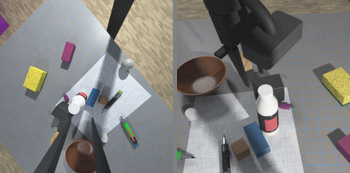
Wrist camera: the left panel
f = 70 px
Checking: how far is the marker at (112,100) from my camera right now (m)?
0.30 m
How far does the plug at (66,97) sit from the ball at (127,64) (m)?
0.28 m
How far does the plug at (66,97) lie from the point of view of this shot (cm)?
32 cm
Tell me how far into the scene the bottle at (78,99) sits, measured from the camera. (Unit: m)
0.21 m
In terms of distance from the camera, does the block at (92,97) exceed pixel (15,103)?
no
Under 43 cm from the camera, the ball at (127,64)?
yes
